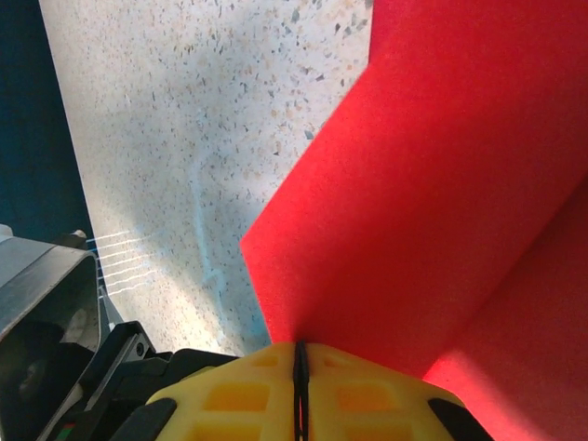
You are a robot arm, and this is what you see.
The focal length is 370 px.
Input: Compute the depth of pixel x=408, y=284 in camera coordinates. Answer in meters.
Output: 0.076 meters
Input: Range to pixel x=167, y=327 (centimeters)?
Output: 32.6 centimeters
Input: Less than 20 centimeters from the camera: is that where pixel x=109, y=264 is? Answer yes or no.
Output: no
